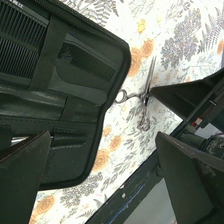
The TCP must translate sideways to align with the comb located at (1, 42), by 8.7 cm left.
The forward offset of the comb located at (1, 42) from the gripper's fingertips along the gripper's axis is 6.3 cm.
